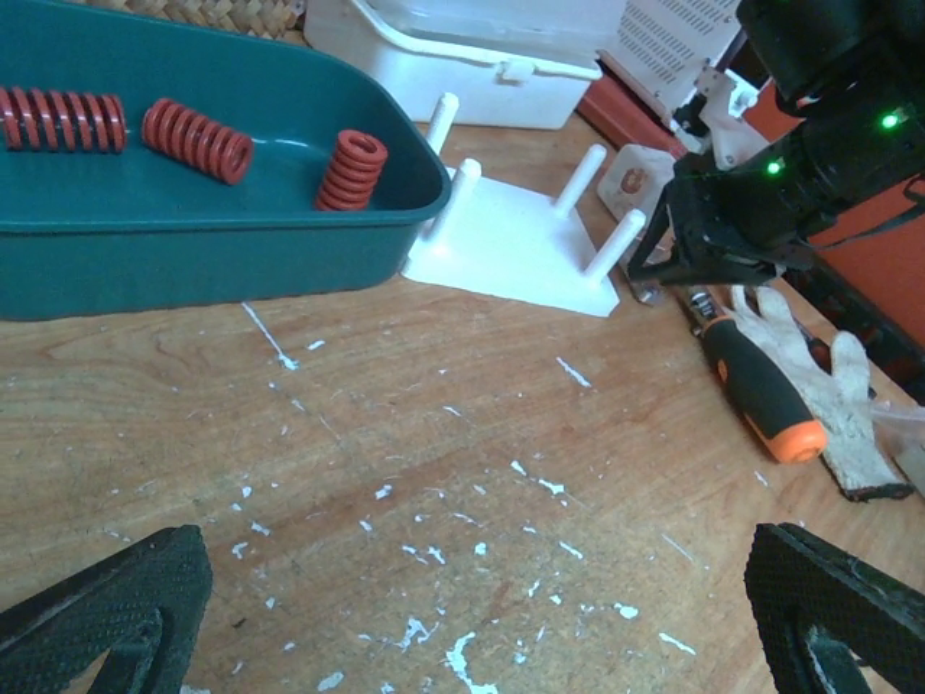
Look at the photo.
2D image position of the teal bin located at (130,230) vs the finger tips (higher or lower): higher
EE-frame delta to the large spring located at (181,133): 0.165 m left, 0.048 m up, 0.258 m forward
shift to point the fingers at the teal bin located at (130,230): 0.130 m left, 0.023 m up
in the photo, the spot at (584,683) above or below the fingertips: below
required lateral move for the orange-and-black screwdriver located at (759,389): right
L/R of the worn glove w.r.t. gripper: right
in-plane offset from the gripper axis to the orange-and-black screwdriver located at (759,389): 0.191 m right, 0.114 m down
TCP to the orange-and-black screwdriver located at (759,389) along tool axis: 0.262 m
